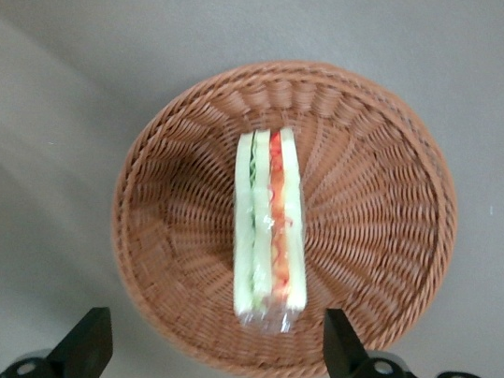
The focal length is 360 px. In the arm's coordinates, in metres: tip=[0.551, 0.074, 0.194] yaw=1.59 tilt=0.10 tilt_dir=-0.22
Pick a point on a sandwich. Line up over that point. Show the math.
Sandwich: pixel (268, 230)
Spot straight below the gripper: (233, 228)
Error right in the image ≈ 0.026 m
Error up in the image ≈ 0.001 m
Image right, in the arm's axes = (cos(yaw), sin(yaw)) = (cos(1.59), sin(1.59)) = (-0.019, 1.000)
Image up, in the arm's axes = (-sin(yaw), cos(yaw)) = (-1.000, -0.019)
Move = error right × image right + error up × image up = 0.026 × (-0.019, 1.000) + 0.001 × (-1.000, -0.019) = (-0.001, 0.026) m
Goal = tip + move = (0.551, 0.074) + (-0.001, 0.026) = (0.550, 0.100) m
Length of the move = √((-0.001)² + 0.026²) = 0.026 m
Lined up already (within 0.02 m)? 0.026 ≥ 0.02, so no
